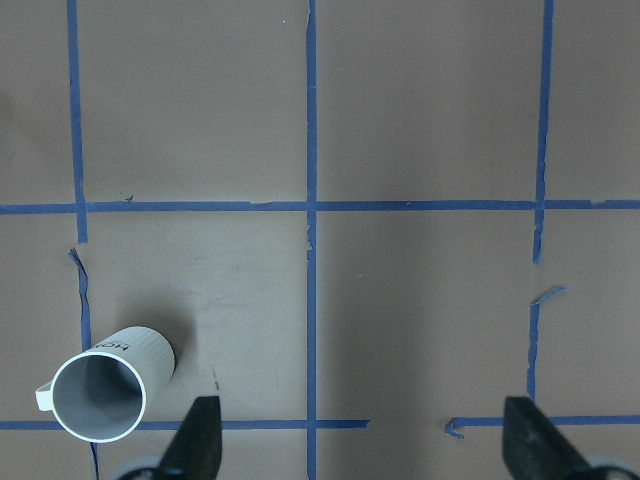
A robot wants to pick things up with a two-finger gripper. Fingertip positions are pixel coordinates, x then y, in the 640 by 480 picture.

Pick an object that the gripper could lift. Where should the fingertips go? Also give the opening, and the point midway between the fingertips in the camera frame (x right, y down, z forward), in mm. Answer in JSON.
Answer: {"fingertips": [[74, 350], [144, 420]], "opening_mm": 90, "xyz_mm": [-194, 131, 422]}

